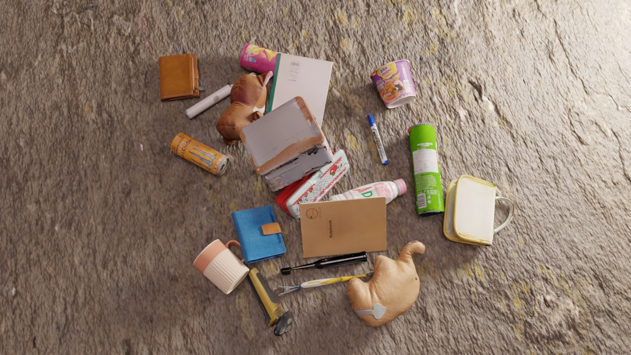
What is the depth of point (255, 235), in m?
1.080
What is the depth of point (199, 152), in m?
1.138
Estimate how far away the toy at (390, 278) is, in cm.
106.3
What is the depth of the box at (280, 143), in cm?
107.9
